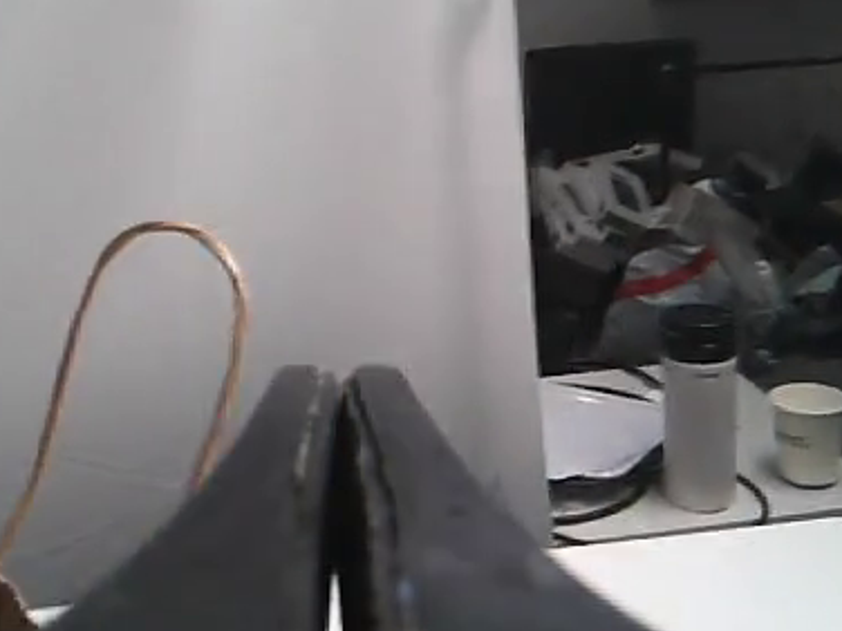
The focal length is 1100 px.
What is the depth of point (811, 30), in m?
3.232
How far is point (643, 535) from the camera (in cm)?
99.4
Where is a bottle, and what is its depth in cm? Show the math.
Position in the image: (699, 334)
Opposite edges: (698, 305), (698, 511)
Span in the image = 511 − 305 = 206 px
True span ≈ 19.2 cm
Distance from the camera = focal length × true span / span in the image = 1100 × 19.2 / 206 = 102.5 cm
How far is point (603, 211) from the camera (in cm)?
297.0
